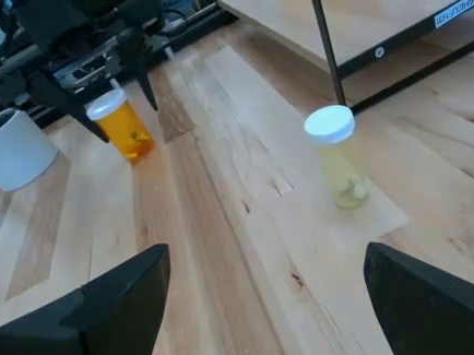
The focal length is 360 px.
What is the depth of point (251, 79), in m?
0.41
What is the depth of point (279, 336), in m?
0.19
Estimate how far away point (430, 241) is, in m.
0.19
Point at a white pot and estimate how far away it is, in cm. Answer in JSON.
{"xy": [11, 156], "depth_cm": 45.1}
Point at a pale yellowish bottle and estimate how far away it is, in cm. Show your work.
Location: (330, 125)
Edges: (321, 164), (360, 149)
Apparent size = √((360 - 321)² + (164 - 149)²) = 42 px
Physical size ≈ 2.3 cm
Depth = focal length · physical size / apparent size = 360 · 2.3 / 42 = 19.7 cm
